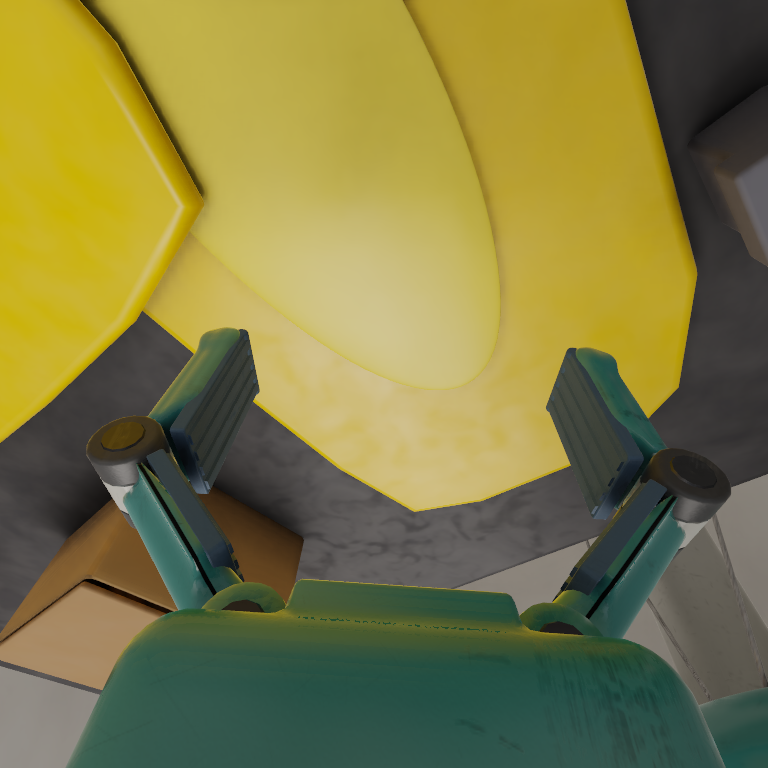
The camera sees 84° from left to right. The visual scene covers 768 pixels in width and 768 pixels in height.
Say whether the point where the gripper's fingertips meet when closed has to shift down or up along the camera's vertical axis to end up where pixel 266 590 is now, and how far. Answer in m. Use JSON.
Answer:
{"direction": "down", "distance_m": 0.038}

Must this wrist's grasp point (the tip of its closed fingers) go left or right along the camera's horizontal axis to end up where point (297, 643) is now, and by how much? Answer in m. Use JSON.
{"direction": "left", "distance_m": 0.017}

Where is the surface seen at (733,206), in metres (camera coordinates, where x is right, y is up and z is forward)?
(0.126, 0.064, 0.152)

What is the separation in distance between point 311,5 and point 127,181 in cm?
9.1

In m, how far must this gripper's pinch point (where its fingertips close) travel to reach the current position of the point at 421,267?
0.072

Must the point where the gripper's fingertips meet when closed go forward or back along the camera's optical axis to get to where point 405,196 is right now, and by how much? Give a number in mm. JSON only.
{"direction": "forward", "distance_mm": 35}

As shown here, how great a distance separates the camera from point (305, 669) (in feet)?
0.157

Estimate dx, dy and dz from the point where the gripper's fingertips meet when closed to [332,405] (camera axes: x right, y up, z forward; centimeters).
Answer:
(-3.7, -1.8, 11.5)

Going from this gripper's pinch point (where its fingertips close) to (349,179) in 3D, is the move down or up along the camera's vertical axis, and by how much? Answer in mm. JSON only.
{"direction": "up", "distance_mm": 76}

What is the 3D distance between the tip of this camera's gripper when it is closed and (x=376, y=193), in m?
0.080

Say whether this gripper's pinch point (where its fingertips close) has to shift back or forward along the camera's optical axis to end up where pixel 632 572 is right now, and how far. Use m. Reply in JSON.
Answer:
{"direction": "back", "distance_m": 0.058}

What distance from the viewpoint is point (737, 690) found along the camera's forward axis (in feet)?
2.060

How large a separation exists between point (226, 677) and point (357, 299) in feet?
0.559

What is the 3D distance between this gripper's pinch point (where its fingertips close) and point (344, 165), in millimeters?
88

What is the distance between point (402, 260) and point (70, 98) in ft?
0.430

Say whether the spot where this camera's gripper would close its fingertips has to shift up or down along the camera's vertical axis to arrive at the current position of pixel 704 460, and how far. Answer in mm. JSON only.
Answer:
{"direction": "down", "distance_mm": 22}

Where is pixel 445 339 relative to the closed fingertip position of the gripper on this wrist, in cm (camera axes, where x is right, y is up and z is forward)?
(2.5, 1.7, 7.7)

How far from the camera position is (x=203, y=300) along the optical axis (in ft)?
0.694

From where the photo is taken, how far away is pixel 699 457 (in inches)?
3.64

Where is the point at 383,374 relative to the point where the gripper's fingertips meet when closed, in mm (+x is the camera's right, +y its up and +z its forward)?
(-7, 0, 94)
